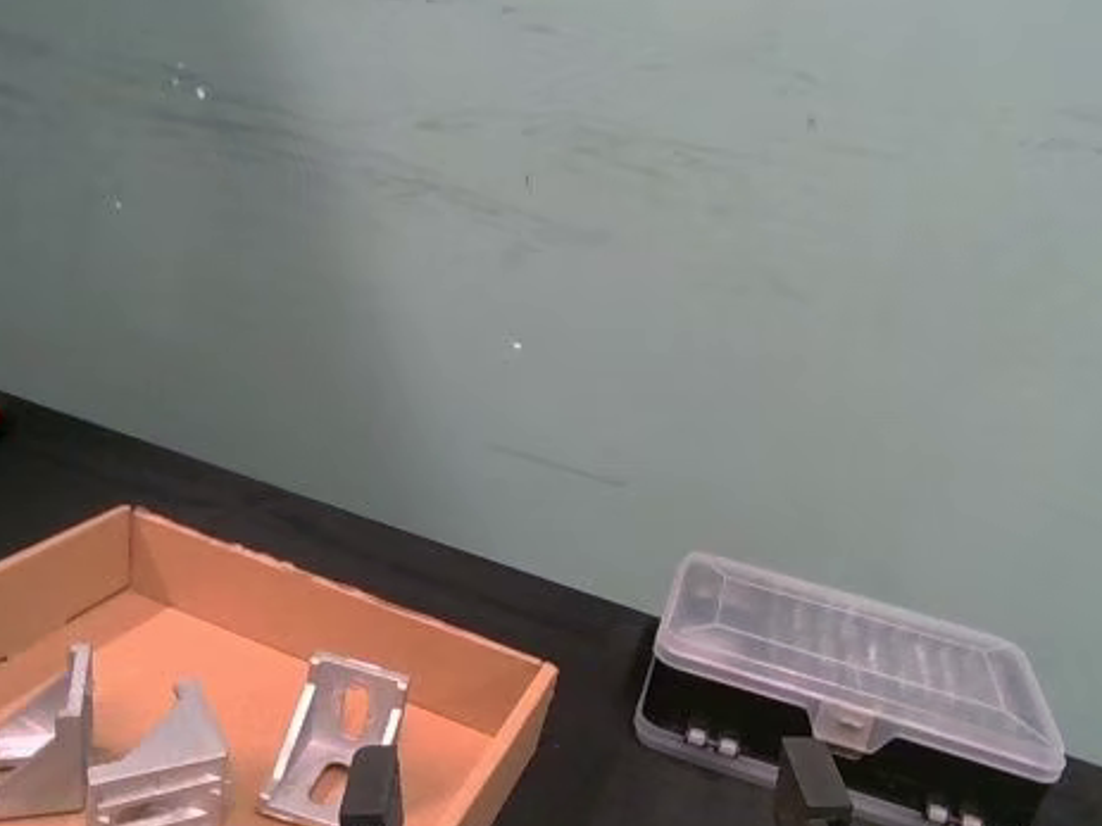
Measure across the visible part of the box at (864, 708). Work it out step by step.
Actual size ≈ 15.3 cm
Edges: (655, 646), (1061, 767)
Size in the image = √((1061 − 655)² + (767 − 646)²) = 424 px
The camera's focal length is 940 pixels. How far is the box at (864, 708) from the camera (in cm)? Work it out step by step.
Distance from the camera = focal length × actual size / size in the image = 940 × 15.3 / 424 = 33.9 cm
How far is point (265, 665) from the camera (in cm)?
38.1
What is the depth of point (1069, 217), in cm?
58.5
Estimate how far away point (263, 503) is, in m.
0.505
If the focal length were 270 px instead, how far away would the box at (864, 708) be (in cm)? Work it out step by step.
Distance from the camera = focal length × actual size / size in the image = 270 × 15.3 / 424 = 9.7 cm
